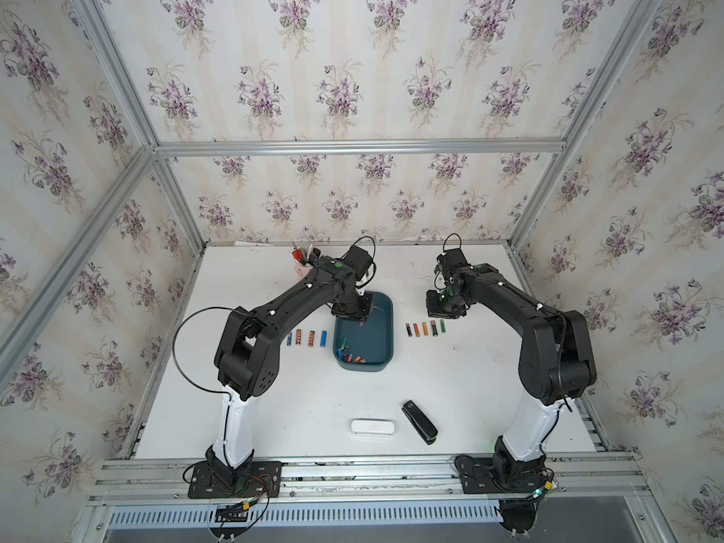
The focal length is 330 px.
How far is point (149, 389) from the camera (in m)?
0.933
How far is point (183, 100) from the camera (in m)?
0.876
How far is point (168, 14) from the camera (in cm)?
73.8
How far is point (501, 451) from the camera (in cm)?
67.5
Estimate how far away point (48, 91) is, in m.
0.640
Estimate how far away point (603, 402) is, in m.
0.880
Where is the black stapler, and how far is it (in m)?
(425, 428), 0.786 m
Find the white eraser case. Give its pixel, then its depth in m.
(356, 426), 0.798 m
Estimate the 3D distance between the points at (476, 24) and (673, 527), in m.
1.182
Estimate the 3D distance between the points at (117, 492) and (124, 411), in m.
0.186
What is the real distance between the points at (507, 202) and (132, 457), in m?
1.329
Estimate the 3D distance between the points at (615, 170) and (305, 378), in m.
0.993
